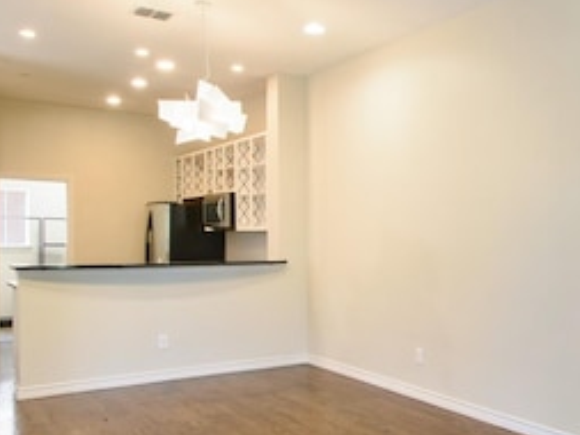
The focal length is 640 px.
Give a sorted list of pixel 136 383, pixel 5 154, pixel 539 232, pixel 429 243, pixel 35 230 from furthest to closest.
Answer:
pixel 35 230, pixel 5 154, pixel 136 383, pixel 429 243, pixel 539 232

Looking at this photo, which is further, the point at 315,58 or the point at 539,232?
the point at 315,58

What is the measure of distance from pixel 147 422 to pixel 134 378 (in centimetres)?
129

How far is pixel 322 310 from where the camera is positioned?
20.9 feet

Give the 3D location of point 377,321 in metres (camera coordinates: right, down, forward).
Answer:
(0.78, 0.91, 5.51)

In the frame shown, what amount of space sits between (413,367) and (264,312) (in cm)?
188

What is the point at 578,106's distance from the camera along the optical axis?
362 cm

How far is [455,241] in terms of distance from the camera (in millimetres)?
4607

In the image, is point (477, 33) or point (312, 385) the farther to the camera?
point (312, 385)

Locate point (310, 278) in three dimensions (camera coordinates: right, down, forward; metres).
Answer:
(0.26, 0.62, 6.56)

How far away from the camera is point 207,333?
6.20m

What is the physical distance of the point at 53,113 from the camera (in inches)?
346

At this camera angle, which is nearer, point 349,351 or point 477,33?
point 477,33

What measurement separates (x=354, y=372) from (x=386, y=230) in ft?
4.52

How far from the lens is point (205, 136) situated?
15.8 feet

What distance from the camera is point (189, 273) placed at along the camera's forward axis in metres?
6.21

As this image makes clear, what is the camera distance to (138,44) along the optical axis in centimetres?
588

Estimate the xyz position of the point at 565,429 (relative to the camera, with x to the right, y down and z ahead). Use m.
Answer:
(1.68, 1.30, 3.64)

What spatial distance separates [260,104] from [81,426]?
167 inches

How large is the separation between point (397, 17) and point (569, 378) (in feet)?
9.33

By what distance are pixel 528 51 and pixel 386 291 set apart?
2319 mm

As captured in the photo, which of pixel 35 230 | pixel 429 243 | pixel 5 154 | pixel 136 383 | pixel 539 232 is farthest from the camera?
pixel 35 230

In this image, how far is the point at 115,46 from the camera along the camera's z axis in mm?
5990
